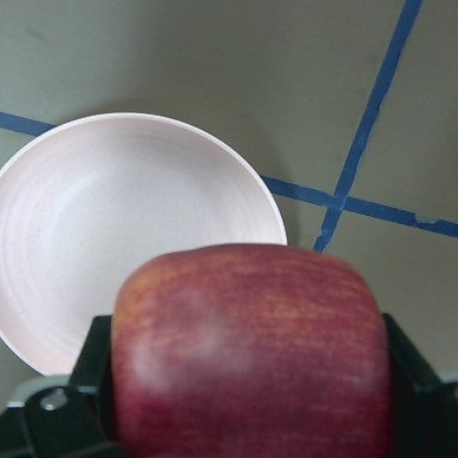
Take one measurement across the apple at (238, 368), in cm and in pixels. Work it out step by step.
Real size ~ 6.3 cm
Edges: (112, 368), (388, 368)
Apparent size = 388 - 112 = 276 px
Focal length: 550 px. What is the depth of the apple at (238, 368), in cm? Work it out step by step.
Distance = focal length * real size / apparent size = 550 * 6.3 / 276 = 12.6 cm
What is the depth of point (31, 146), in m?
0.315
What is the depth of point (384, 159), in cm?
35.6
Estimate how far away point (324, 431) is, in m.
0.116
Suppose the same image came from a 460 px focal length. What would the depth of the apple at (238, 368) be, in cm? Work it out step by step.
Distance = focal length * real size / apparent size = 460 * 6.3 / 276 = 10.5 cm
